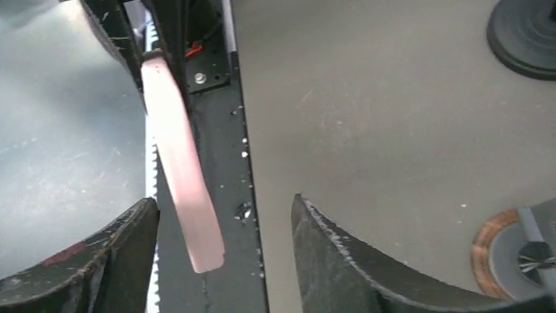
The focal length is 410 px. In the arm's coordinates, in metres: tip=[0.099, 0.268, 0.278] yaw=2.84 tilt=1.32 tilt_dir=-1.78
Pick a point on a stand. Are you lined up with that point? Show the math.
Stand: at (527, 27)
Where the gripper would land if lowered straight down: (225, 206)
Offset right in the picture ~ 0.218 m
Offset up in the picture ~ 0.228 m
Picture right, in the arm's axes = (cos(yaw), sin(yaw)) = (cos(2.84), sin(2.84)) = (-0.955, 0.297)
Picture up, in the arm's axes = (-sin(yaw), cos(yaw)) = (-0.297, -0.955)
Move = offset right * picture right + offset up * picture up = 0.218 * (-0.955, 0.297) + 0.228 * (-0.297, -0.955) = (-0.276, -0.153) m
Target = tip + move = (0.099, 0.268) + (-0.276, -0.153) = (-0.177, 0.115) m
Distance to move = sqrt((-0.276)**2 + (-0.153)**2) = 0.316 m
Lined up (within 0.02 m)? 0.316 >= 0.02, so no
